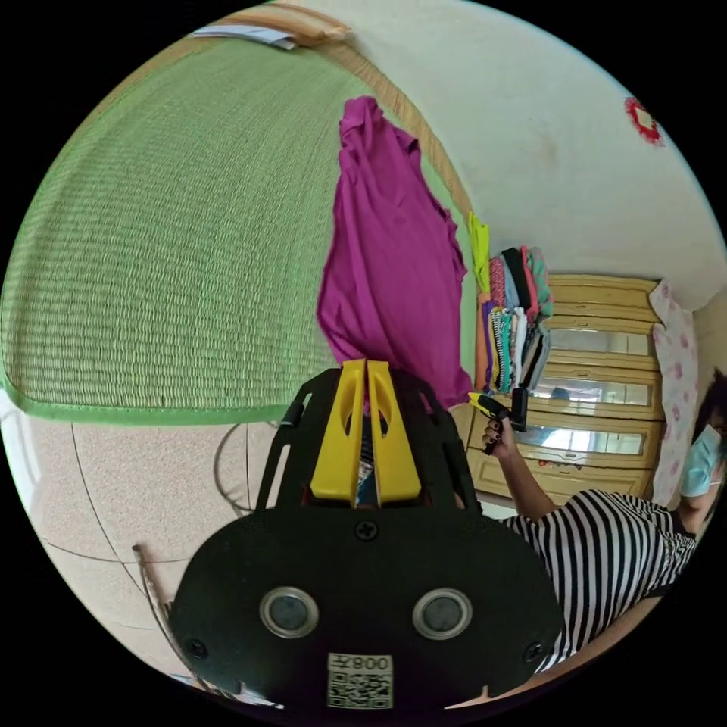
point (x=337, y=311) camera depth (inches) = 10.4
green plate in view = NO
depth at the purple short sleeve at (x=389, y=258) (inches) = 13.9
